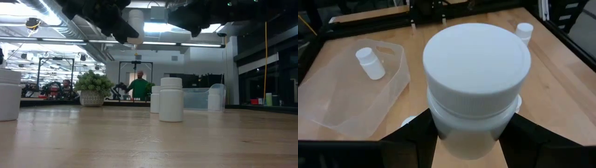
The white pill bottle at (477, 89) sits 4.6 cm from the camera.
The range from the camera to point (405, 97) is 33.8 cm.
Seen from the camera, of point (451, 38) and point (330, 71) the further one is point (330, 71).
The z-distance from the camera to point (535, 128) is 6.8 cm.
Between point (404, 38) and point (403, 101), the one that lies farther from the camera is point (404, 38).
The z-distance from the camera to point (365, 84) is 36.8 cm.
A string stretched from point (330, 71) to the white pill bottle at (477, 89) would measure 36.8 cm.
